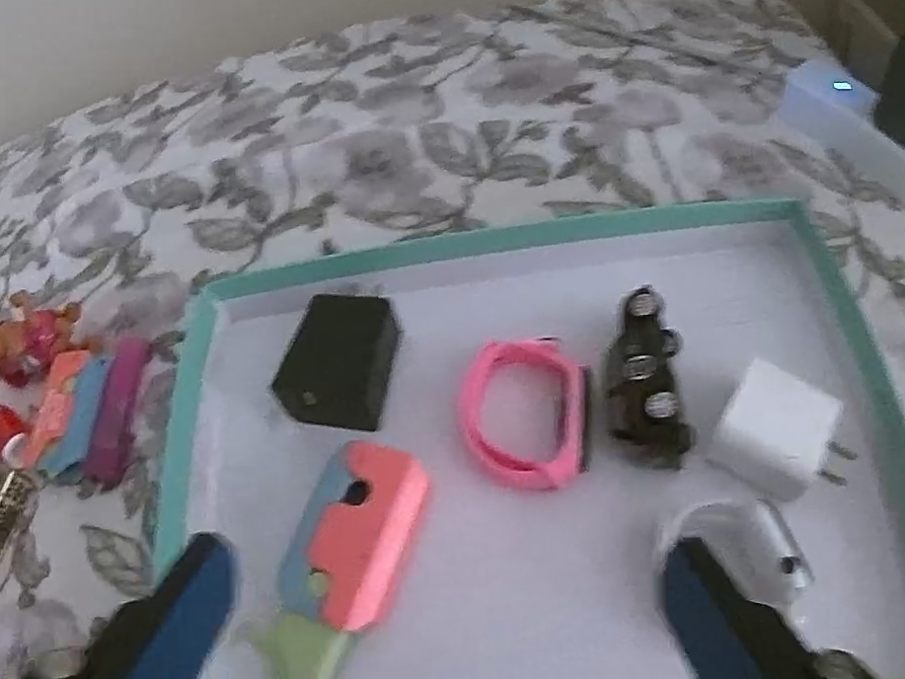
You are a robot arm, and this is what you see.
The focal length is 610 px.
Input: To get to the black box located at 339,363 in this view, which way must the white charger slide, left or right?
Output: Left
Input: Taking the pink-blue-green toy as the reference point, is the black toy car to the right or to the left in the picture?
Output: Right
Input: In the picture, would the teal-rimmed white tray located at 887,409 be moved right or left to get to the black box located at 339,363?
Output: Left
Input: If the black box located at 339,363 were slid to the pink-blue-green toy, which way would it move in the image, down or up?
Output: Down
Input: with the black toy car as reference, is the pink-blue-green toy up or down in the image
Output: Down
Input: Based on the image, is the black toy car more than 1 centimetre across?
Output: Yes
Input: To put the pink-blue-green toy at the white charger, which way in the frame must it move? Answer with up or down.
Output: Up
